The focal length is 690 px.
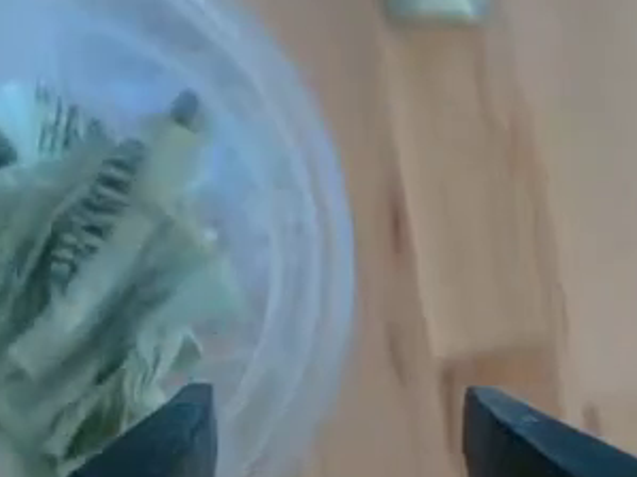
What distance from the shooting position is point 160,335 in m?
0.18

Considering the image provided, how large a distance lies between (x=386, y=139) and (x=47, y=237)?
0.320 ft

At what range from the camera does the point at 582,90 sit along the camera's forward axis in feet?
0.72

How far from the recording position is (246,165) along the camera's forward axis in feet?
0.63

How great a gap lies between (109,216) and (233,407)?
0.06 m

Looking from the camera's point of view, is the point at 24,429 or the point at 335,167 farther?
the point at 335,167

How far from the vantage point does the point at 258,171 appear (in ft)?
0.64

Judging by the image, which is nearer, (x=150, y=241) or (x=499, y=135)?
(x=150, y=241)

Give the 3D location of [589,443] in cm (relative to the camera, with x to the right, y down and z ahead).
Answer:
(3.3, 2.5, 8.3)

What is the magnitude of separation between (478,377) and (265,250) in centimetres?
7.3

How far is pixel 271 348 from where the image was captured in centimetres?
19.0

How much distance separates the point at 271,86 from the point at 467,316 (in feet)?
0.28

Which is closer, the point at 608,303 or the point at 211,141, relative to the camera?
the point at 211,141

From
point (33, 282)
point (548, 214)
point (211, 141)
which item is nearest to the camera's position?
point (33, 282)

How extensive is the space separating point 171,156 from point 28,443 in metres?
0.08

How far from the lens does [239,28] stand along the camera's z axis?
19.6 centimetres

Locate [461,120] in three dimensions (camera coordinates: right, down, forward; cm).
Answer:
(4.2, -3.4, 20.9)

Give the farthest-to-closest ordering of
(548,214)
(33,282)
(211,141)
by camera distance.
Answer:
(548,214) → (211,141) → (33,282)

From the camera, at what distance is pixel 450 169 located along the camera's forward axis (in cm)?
20.7

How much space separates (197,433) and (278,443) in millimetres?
108

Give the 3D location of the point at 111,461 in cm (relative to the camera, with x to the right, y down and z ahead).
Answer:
(-2.4, 2.5, 7.6)

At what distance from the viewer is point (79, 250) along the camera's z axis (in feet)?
0.56

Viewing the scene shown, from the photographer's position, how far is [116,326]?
174 mm
